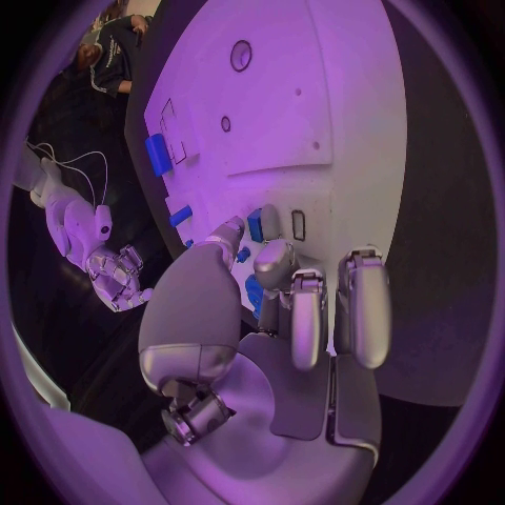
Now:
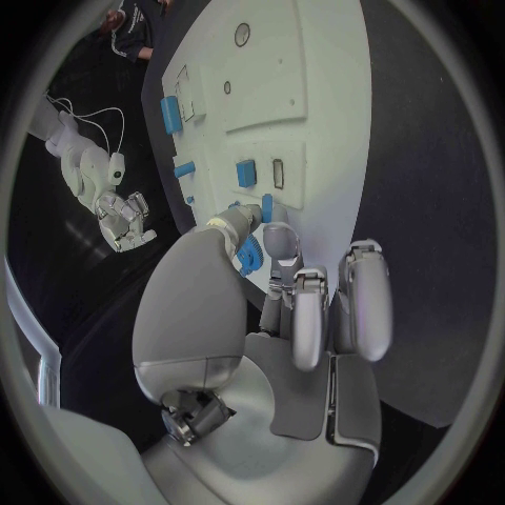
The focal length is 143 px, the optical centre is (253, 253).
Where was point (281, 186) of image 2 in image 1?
[302, 238]
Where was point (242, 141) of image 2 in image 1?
[249, 186]
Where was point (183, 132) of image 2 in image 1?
[174, 173]
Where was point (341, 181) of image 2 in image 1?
[369, 230]
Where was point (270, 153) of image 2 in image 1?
[288, 202]
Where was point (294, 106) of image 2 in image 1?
[318, 151]
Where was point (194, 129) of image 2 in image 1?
[186, 171]
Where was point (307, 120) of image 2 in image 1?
[333, 166]
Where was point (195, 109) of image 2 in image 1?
[186, 150]
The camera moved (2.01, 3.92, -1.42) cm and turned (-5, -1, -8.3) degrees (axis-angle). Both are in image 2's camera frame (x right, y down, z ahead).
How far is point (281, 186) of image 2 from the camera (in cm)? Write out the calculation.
Same point in image 1: (302, 238)
Lens distortion: too large to triangulate
Depth by eye: about 13.5 cm
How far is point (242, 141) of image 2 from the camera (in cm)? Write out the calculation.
Same point in image 1: (249, 186)
Lens distortion: too large to triangulate
Depth by eye: about 14.9 cm
